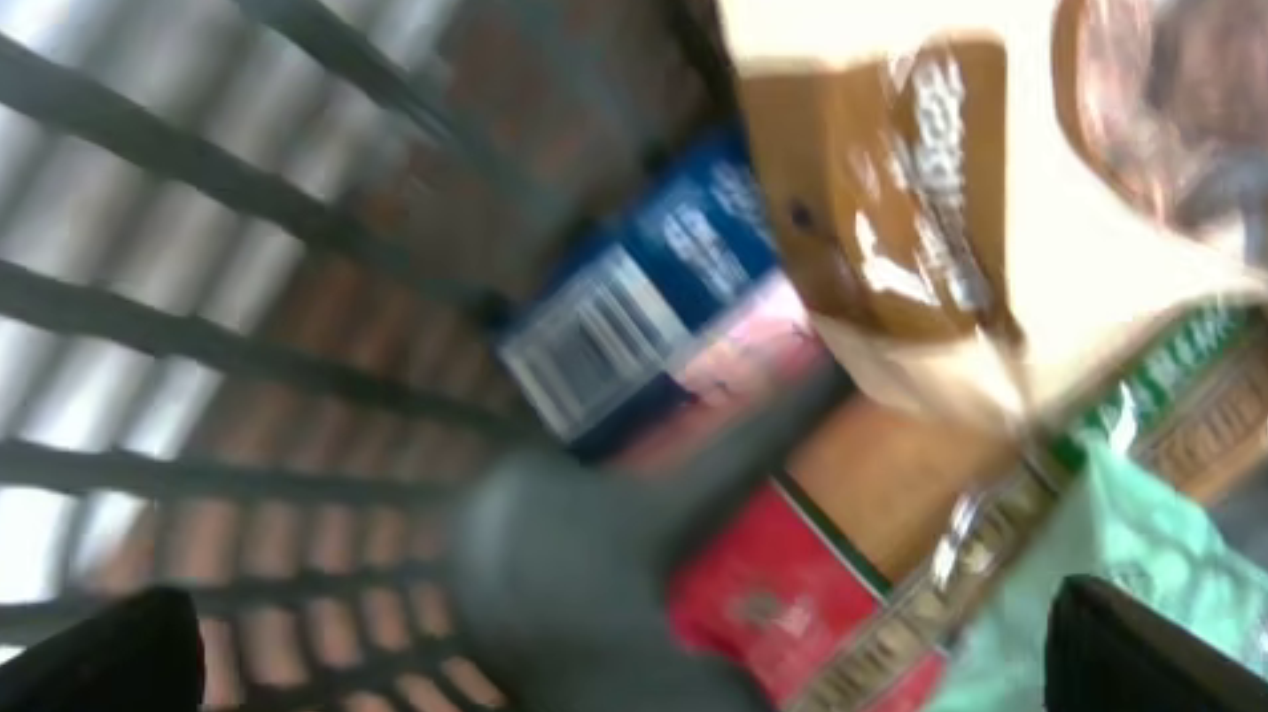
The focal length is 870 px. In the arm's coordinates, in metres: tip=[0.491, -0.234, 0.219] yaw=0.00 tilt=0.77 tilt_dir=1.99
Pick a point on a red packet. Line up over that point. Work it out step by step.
Red packet: pixel (796, 585)
Spot straight below the gripper: (789, 580)
Gap right in the picture ≈ 0.002 m
Gap up in the picture ≈ -0.001 m
Picture right, in the arm's axes = (cos(yaw), sin(yaw)) = (cos(0.00), sin(0.00)) = (1.000, 0.000)
Picture up, in the arm's axes = (-sin(yaw), cos(yaw)) = (0.000, 1.000)
Move = gap right × picture right + gap up × picture up = 0.002 × (1.000, 0.000) + (-0.001) × (0.000, 1.000) = (0.002, -0.001) m
Goal = tip + move = (0.491, -0.234) + (0.002, -0.001) = (0.493, -0.235) m
Distance to move = √(0.002² + (-0.001)²) = 0.002 m
Already lined up (within 0.02 m)? 0.002 < 0.02, so yes
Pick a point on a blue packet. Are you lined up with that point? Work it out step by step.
Blue packet: pixel (644, 290)
Spot straight below the gripper: (789, 580)
Gap right in the picture ≈ -0.029 m
Gap up in the picture ≈ 0.077 m
Picture right, in the arm's axes = (cos(yaw), sin(yaw)) = (cos(0.00), sin(0.00)) = (1.000, 0.000)
Picture up, in the arm's axes = (-sin(yaw), cos(yaw)) = (0.000, 1.000)
Move = gap right × picture right + gap up × picture up = -0.029 × (1.000, 0.000) + 0.077 × (0.000, 1.000) = (-0.029, 0.077) m
Goal = tip + move = (0.491, -0.234) + (-0.029, 0.077) = (0.462, -0.157) m
Distance to move = √((-0.029)² + 0.077²) = 0.082 m
Lined up (within 0.02 m)? 0.082 ≥ 0.02, so no
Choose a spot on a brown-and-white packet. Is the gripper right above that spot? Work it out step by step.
Brown-and-white packet: pixel (929, 171)
Spot straight below the gripper: (789, 580)
Gap right in the picture ≈ 0.044 m
Gap up in the picture ≈ 0.088 m
Picture right, in the arm's axes = (cos(yaw), sin(yaw)) = (cos(0.00), sin(0.00)) = (1.000, 0.000)
Picture up, in the arm's axes = (-sin(yaw), cos(yaw)) = (0.000, 1.000)
Move = gap right × picture right + gap up × picture up = 0.044 × (1.000, 0.000) + 0.088 × (0.000, 1.000) = (0.044, 0.088) m
Goal = tip + move = (0.491, -0.234) + (0.044, 0.088) = (0.535, -0.146) m
Distance to move = √(0.044² + 0.088²) = 0.098 m
Lined up (within 0.02 m)? 0.098 ≥ 0.02, so no
